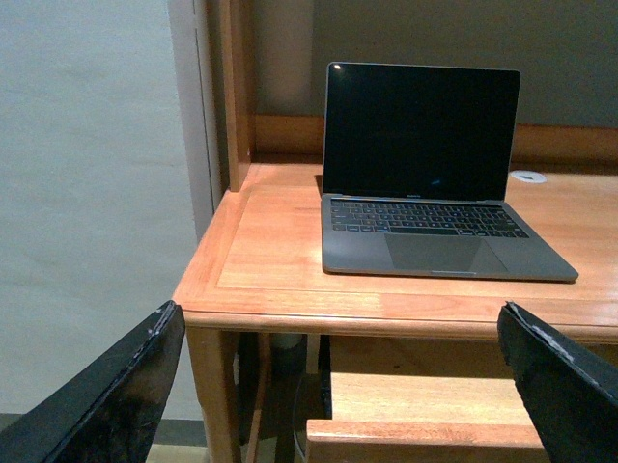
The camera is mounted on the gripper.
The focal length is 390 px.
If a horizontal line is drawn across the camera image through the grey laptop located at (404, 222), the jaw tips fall below it.
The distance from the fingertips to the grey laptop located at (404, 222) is 0.432 m.
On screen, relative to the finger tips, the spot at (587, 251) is higher.
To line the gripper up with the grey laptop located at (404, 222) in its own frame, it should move 0.119 m right and 0.171 m down.
